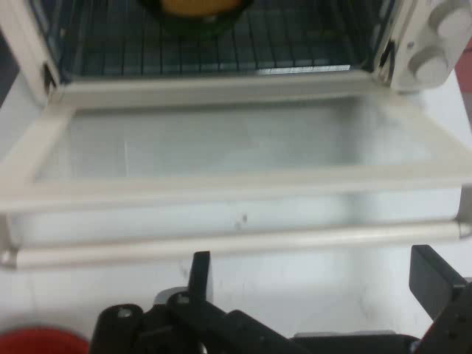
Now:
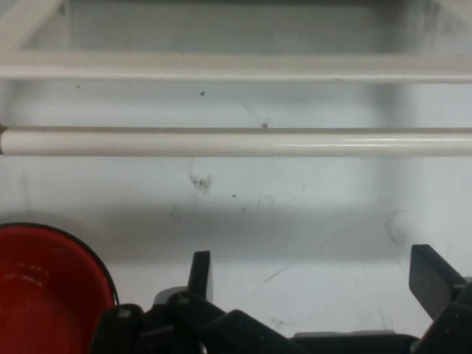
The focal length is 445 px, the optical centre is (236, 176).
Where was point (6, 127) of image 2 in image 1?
[18, 247]
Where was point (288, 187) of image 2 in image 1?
[269, 272]
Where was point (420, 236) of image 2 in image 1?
[390, 309]
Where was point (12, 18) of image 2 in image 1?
[21, 148]
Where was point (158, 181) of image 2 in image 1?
[152, 276]
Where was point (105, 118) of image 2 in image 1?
[101, 221]
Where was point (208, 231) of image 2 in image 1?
hidden
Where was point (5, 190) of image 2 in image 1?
[13, 295]
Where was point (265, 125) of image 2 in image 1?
[244, 216]
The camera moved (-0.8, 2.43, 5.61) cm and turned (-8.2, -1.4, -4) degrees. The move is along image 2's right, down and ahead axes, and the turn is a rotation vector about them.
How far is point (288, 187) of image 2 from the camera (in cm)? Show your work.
Same point in image 1: (269, 272)
Lens distortion: small
Corrected for the turn = (269, 272) rotated by (8.2, 1.4, 4) degrees = (275, 209)
Disparity in y = 209 - 187 = 22 px
Pixels from centre = 209 - 176 = 33 px
Depth = (focal length * move down - pixels from centre * move ahead) / disparity = (445 * 2.43 - 33 * 5.61) / 22 = (1081.35 - 185.13) / 22 = 896.22 / 22 = 40.7 cm
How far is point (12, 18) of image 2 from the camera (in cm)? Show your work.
Same point in image 1: (21, 148)
Lens distortion: small
Corrected for the turn = (21, 148) rotated by (8.2, 1.4, 4) degrees = (34, 69)
Disparity in y = 69 - 18 = 51 px
Pixels from centre = 69 - 176 = -107 px
Depth = (focal length * move down - pixels from centre * move ahead) / disparity = (445 * 2.43 - (-107) * 5.61) / 51 = (1081.35 - (-600.27)) / 51 = 1681.62 / 51 = 33.0 cm
